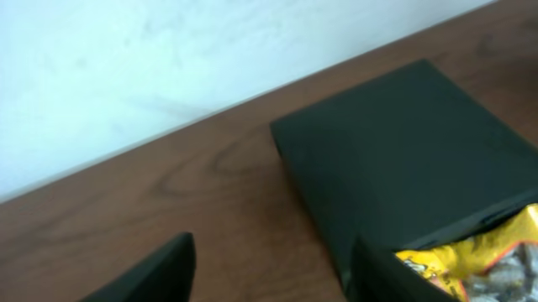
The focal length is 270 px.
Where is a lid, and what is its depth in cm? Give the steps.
Location: (403, 143)
Edge pixels: (306, 205), (504, 123)
Size in the image = sqrt((504 - 306)**2 + (205 - 123)**2) = 214 px
Physical size ~ 20.4 cm
Distance from the camera = focal length * physical size / size in the image = 270 * 20.4 / 214 = 25.7 cm
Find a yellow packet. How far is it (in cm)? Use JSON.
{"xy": [471, 255], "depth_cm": 23.3}
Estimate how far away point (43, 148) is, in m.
0.44
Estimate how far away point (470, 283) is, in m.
0.22
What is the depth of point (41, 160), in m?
0.46
